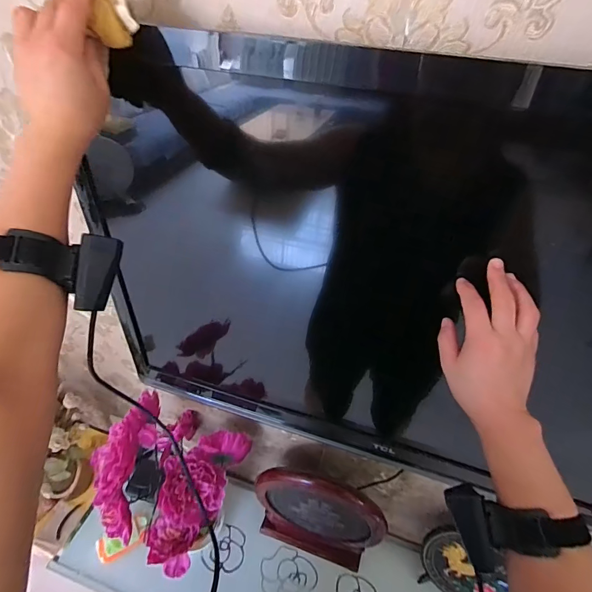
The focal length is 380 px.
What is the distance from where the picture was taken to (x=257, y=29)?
0.401 metres

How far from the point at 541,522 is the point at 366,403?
90.0cm

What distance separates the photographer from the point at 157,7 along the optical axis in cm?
41.3

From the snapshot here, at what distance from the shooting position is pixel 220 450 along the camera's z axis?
80.9 centimetres

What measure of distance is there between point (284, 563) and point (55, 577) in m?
0.524

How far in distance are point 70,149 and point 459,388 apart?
439 millimetres

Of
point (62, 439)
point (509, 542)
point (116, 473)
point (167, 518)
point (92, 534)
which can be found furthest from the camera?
point (92, 534)

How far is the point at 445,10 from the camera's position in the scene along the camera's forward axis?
341mm

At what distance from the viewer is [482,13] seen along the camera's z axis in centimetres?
33.5

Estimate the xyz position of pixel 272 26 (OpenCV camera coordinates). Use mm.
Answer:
(-25, -279, 393)

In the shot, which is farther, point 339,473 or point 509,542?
point 339,473

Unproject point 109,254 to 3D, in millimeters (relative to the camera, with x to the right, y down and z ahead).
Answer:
(-171, -38, 350)

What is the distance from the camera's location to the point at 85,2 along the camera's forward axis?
339 millimetres

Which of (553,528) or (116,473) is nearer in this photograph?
(553,528)

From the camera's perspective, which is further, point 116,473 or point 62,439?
point 62,439

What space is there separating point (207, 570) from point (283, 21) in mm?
1083

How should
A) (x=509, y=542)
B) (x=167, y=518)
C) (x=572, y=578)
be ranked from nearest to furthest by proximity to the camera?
(x=572, y=578) → (x=509, y=542) → (x=167, y=518)

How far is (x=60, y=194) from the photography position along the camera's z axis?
346 mm

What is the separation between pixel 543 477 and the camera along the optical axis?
1.114 feet

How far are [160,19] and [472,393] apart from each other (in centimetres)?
52.0

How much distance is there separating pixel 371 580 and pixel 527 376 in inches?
31.04

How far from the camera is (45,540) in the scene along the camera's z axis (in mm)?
949

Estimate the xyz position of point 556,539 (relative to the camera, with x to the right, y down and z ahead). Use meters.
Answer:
(0.227, 0.212, 0.331)
